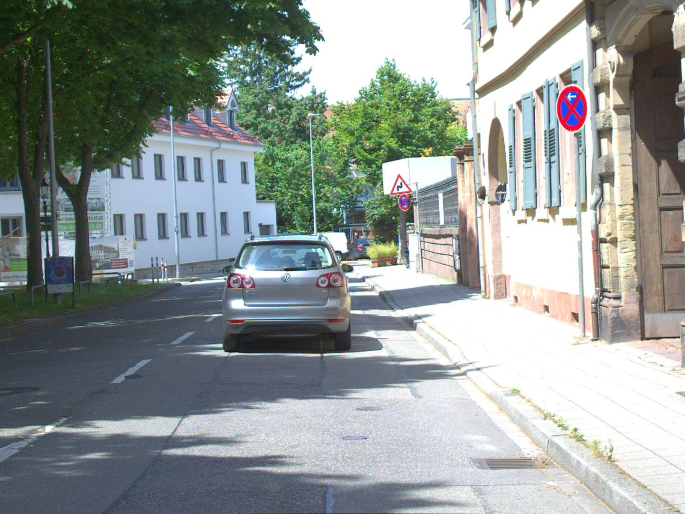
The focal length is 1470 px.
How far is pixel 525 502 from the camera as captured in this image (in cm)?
862

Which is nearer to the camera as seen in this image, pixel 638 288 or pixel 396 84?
pixel 638 288

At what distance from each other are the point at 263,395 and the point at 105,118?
109 feet

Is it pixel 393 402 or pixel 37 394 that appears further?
pixel 37 394

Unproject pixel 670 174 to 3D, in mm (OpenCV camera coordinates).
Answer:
(3890, -978, 17361)

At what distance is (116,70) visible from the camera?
40901 mm

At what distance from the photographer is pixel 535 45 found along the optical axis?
25368mm

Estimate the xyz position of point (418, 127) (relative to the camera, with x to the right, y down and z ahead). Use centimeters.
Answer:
(376, -631, 7207)

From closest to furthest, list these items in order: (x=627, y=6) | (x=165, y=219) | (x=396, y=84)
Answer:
(x=627, y=6), (x=165, y=219), (x=396, y=84)

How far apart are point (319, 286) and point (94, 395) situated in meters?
4.76

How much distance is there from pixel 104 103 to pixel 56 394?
1286 inches

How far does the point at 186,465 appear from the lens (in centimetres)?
1015

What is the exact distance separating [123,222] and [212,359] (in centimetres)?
4325

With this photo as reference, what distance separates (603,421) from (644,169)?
6.55 metres

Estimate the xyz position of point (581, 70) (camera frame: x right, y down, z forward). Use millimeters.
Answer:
(3317, -2576, 20329)

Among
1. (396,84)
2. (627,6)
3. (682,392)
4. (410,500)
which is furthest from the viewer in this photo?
(396,84)

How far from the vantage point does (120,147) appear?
165 feet

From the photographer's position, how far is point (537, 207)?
24546 mm

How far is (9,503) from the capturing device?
28.1 feet

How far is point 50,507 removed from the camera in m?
8.42

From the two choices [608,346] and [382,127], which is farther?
[382,127]

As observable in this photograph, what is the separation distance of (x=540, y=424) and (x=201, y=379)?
5734 millimetres

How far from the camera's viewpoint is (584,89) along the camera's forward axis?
2106cm
